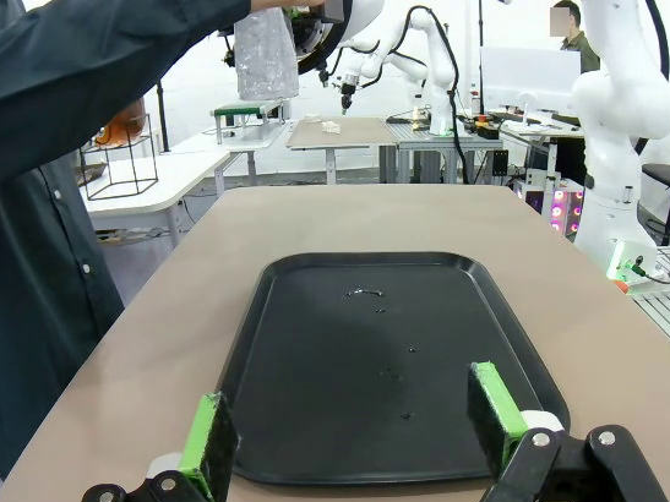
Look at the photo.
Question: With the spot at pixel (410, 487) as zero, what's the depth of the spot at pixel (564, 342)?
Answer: By about 13.2 cm.

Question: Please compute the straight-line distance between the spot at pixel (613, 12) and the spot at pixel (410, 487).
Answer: Somewhere around 74.8 cm.

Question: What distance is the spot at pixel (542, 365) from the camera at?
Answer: It's roughly 33.3 cm from the lens.

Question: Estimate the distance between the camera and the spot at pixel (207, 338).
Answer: 41.6 cm, roughly.

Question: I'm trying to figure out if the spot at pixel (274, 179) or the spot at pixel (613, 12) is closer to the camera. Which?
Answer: That would be the spot at pixel (613, 12).

